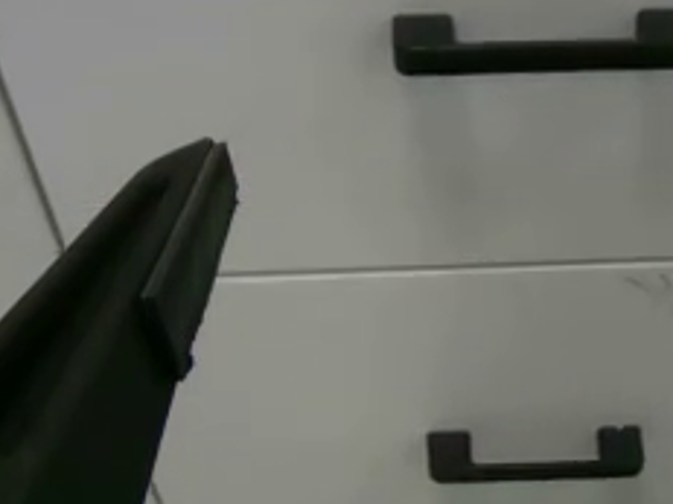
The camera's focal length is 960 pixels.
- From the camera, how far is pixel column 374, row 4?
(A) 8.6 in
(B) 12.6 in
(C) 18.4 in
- B
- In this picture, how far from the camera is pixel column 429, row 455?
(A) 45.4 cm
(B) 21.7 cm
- A
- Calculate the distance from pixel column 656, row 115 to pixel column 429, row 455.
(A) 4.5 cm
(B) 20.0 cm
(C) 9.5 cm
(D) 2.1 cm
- B
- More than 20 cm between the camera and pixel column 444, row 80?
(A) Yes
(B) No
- A
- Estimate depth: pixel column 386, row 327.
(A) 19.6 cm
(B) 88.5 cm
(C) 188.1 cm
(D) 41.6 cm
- D
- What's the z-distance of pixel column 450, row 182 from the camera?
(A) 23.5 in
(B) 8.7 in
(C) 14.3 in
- C
